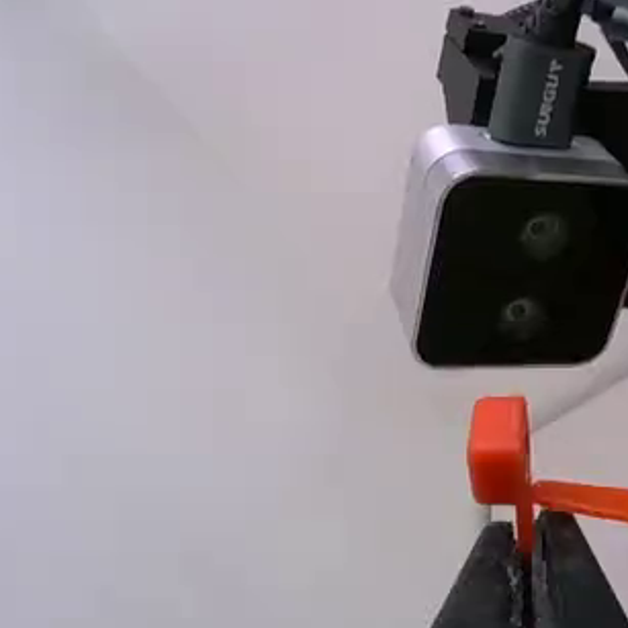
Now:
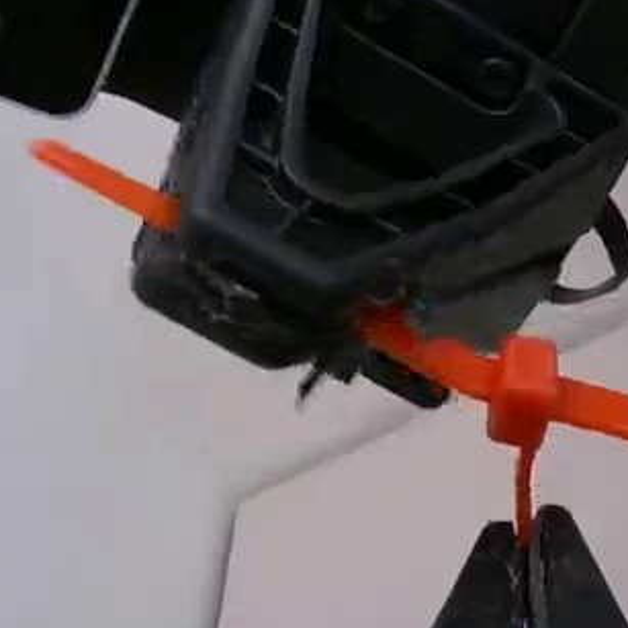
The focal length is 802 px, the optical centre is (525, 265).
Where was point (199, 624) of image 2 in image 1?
hidden
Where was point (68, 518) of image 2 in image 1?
[369, 481]
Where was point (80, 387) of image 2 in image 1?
[356, 373]
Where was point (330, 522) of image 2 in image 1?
[578, 469]
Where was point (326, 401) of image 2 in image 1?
hidden
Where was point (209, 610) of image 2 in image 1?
hidden
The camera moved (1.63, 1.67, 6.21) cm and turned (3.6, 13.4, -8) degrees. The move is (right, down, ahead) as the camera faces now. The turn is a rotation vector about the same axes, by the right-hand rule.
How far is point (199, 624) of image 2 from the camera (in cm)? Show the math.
In image 1: hidden, so can't triangulate
Depth ≈ 78.2 cm
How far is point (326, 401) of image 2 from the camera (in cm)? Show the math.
In image 1: hidden, so can't triangulate
Depth ≈ 95.6 cm
